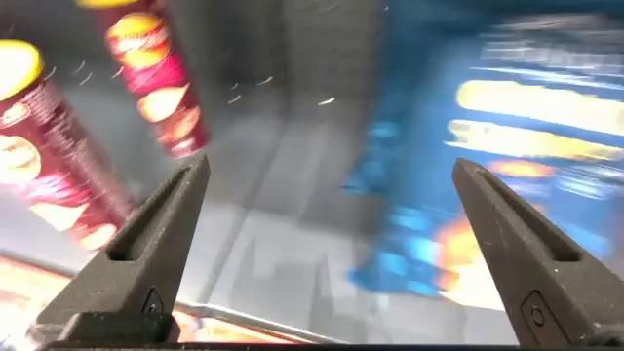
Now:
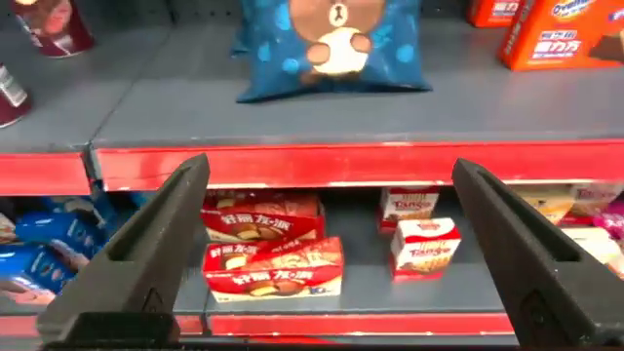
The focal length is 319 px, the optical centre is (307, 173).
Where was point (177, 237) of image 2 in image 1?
on the gripper
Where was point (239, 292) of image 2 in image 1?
out of view
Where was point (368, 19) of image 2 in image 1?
hidden
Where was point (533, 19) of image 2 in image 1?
out of view
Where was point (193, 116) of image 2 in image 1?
[301, 289]
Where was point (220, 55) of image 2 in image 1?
[331, 185]
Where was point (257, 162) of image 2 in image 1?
out of view
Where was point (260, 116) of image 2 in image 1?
[370, 309]
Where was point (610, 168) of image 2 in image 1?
out of view
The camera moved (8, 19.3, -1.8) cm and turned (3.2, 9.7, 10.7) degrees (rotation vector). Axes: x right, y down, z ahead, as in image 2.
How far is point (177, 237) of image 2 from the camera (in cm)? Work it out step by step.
In image 1: it moves with the camera, so can't triangulate
Estimated depth: about 9.3 cm
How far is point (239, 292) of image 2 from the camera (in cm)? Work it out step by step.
In image 1: out of view, so can't triangulate
Estimated depth: about 58.0 cm
